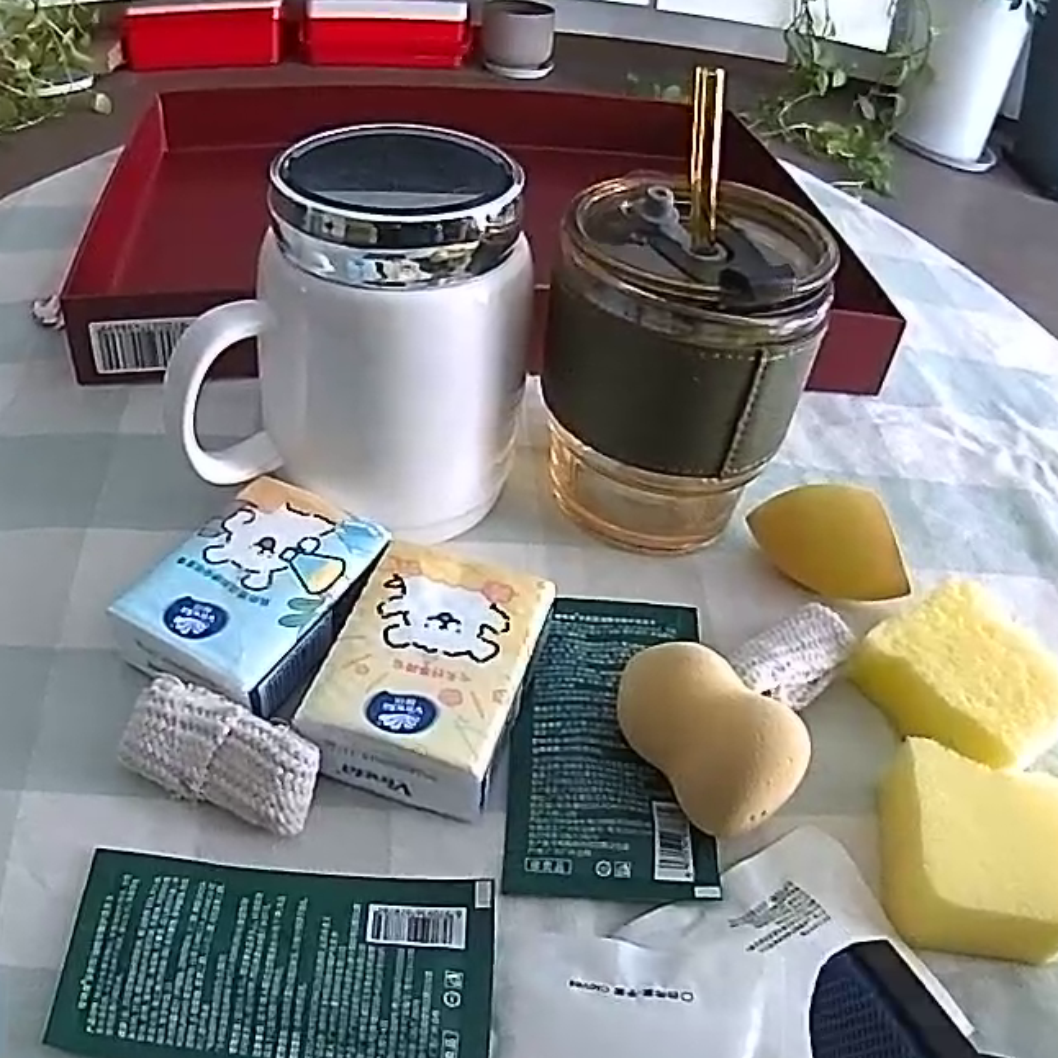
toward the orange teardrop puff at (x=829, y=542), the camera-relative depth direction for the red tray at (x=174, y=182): closer
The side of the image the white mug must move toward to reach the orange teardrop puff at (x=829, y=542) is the right.
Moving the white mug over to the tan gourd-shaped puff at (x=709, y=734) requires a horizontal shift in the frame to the right.
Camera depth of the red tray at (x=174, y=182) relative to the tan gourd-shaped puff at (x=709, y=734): farther.
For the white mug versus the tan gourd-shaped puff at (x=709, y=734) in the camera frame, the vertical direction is up.
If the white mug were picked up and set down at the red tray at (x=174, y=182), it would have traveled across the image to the left.
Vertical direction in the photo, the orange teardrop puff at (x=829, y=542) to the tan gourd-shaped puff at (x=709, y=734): down.
